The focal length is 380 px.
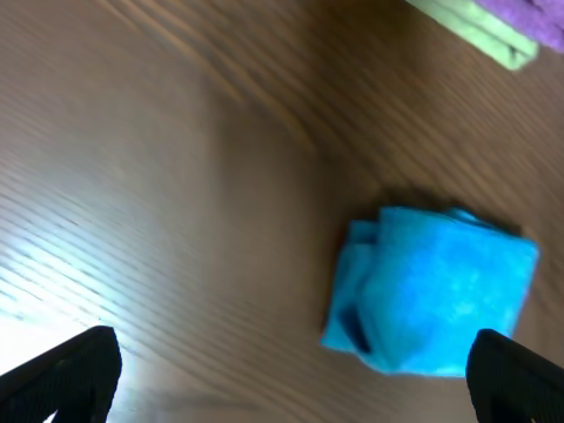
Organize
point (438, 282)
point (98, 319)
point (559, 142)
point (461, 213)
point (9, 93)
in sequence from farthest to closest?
1. point (559, 142)
2. point (461, 213)
3. point (438, 282)
4. point (98, 319)
5. point (9, 93)

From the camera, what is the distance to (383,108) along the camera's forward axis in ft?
0.930

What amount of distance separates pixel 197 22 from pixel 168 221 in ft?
0.421

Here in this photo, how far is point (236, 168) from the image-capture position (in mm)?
260

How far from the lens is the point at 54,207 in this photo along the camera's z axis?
0.763 ft

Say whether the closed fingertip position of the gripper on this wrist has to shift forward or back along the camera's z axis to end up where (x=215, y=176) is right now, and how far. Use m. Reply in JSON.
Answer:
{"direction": "forward", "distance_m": 0.161}

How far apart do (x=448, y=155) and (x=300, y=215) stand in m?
0.133

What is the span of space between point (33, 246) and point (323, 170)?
19.3cm

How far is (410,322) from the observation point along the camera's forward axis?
0.268 meters

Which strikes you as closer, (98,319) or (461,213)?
(98,319)

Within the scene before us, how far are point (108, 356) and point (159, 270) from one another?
0.544 ft

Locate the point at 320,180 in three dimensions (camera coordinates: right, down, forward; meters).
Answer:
(0.028, -0.023, 0.277)

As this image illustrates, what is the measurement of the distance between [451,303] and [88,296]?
0.249m

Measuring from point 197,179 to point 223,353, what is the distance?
4.91 inches

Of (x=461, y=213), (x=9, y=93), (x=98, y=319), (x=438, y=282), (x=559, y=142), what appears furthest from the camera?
(x=559, y=142)

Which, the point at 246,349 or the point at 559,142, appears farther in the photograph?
the point at 559,142

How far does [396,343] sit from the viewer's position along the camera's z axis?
0.262m

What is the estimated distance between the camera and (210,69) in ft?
0.812

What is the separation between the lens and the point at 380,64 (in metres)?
0.279

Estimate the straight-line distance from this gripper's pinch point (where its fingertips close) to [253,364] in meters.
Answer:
0.202

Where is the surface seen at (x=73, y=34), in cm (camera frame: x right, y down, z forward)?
(-12.2, -10.4, 22.5)

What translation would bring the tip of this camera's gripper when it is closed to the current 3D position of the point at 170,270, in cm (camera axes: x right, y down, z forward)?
(-7.5, 0.6, 16.1)

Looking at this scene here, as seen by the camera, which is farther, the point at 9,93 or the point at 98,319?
the point at 98,319

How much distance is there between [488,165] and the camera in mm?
316

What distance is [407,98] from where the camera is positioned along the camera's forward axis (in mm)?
288

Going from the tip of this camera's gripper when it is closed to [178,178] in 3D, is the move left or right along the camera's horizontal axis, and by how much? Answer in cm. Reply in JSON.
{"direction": "left", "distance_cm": 6.9}

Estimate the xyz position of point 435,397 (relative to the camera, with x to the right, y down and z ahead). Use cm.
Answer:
(13.5, 16.4, 33.0)
